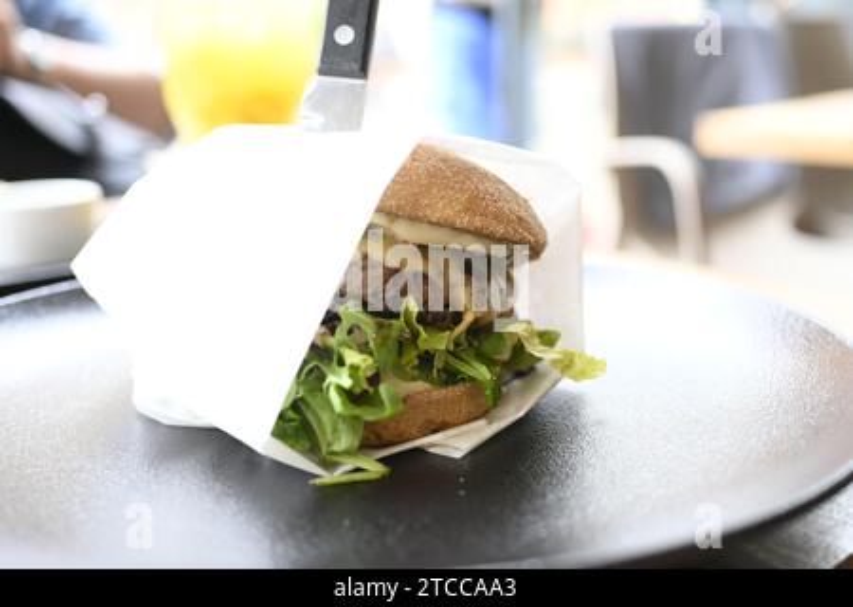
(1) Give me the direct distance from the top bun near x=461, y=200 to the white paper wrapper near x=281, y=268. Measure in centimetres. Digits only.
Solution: 7.0
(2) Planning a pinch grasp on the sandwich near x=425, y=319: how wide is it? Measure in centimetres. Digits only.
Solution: 9.0
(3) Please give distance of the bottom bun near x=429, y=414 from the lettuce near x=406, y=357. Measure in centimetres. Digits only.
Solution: 2.2
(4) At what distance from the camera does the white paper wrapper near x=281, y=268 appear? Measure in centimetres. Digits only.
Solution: 50.2
